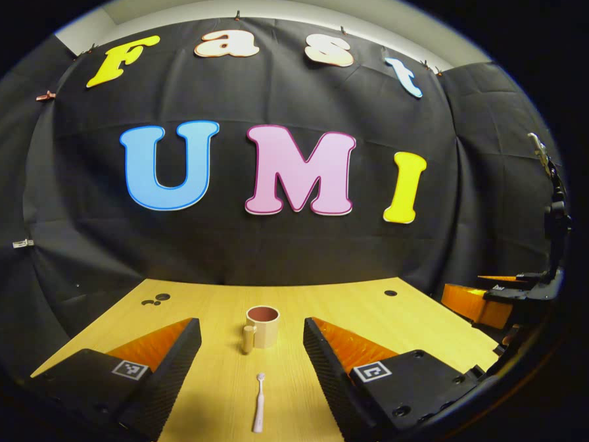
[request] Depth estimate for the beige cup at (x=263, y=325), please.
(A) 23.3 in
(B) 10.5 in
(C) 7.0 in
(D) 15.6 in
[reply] (D)
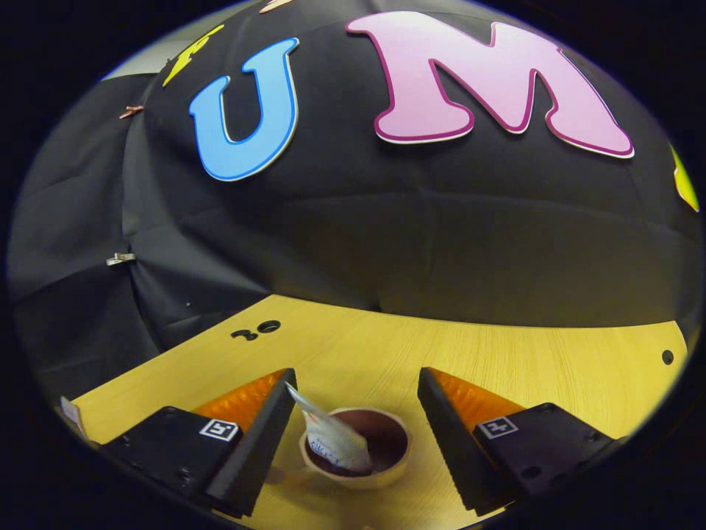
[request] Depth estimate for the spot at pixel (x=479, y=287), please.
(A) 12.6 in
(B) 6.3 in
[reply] (A)
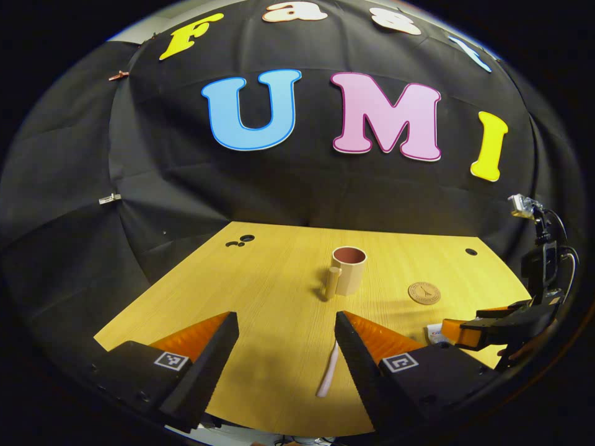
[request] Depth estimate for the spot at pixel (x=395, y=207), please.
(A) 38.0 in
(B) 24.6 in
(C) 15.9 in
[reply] (B)
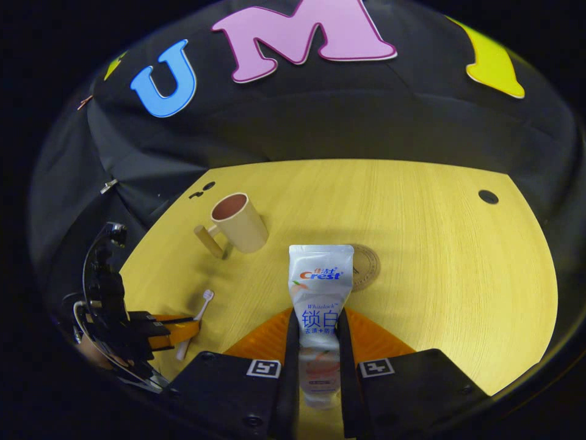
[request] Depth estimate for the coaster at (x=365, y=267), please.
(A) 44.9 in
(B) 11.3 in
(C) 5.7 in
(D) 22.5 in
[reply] (B)
